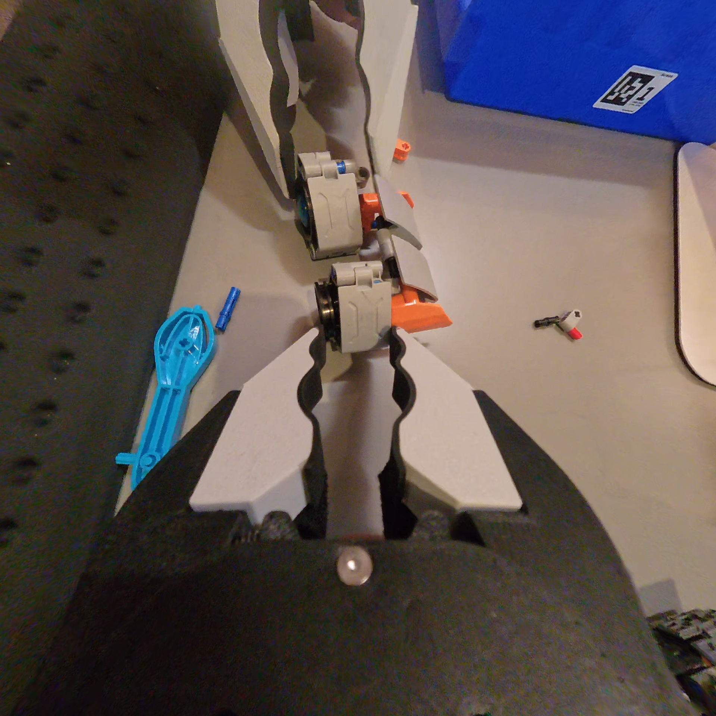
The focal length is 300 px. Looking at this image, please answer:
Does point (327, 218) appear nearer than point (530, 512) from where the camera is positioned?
No

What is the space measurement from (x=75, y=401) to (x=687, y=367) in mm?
372

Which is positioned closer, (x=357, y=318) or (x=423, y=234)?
(x=357, y=318)

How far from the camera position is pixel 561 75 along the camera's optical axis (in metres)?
0.21

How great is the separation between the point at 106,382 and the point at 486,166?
26.9cm

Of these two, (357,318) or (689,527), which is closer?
(357,318)

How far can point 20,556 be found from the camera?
0.11m

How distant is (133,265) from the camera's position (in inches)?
5.55

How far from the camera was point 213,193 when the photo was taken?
0.17 metres

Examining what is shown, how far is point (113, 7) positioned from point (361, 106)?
0.14 metres

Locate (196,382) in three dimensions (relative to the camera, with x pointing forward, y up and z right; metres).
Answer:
(0.152, -0.012, -0.082)

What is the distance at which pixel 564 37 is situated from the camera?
0.18 meters

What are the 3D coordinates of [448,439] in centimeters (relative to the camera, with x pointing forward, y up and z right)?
(7.7, -2.1, 2.3)

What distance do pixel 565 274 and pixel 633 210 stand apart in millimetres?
98

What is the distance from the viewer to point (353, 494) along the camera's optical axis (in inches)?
6.19

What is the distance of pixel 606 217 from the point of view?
23.5cm

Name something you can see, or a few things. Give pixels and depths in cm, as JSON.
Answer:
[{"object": "orange wedge", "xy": [420, 316], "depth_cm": 14.7}, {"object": "white rounded board", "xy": [697, 271], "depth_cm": 23.9}, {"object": "dark perforated mat", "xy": [77, 232], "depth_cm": 13.6}, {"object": "blue bin", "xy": [562, 50], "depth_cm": 19.2}, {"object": "pale worktop", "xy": [542, 240], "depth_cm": 21.8}, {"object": "short blue pin", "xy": [228, 308], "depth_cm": 15.7}]

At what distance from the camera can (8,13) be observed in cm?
17.4
